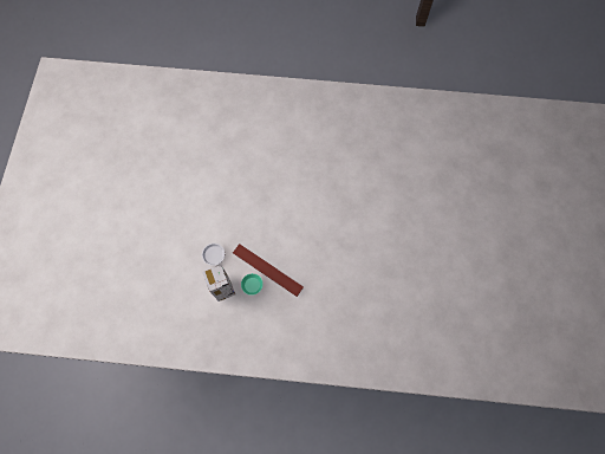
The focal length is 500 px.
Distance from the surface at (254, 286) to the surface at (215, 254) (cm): 12.6 centimeters
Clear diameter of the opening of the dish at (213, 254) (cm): 5.0 centimeters
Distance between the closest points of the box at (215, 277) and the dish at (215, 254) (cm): 3.7 centimeters
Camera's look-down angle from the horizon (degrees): 71 degrees
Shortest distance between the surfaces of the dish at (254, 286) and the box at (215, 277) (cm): 1.8 centimeters
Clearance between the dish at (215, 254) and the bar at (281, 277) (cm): 1.8 centimeters
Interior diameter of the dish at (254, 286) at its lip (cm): 5.0 centimeters
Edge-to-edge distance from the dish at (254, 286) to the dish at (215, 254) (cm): 6.8 centimeters
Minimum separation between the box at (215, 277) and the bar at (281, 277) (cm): 5.2 centimeters
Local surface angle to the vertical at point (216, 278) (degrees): 90 degrees
